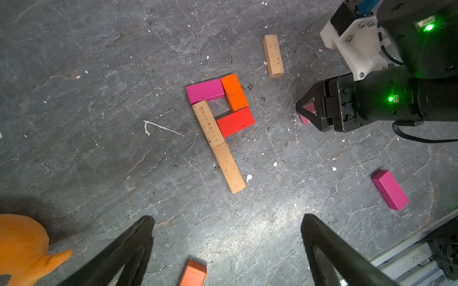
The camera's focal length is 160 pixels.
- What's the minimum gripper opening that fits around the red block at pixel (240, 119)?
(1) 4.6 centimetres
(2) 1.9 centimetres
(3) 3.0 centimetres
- (3)
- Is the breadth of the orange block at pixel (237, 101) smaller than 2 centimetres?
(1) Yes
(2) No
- (2)
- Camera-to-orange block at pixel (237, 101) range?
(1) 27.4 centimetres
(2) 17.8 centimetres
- (1)
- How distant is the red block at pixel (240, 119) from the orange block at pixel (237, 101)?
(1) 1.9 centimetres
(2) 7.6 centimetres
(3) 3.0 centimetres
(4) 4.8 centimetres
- (3)
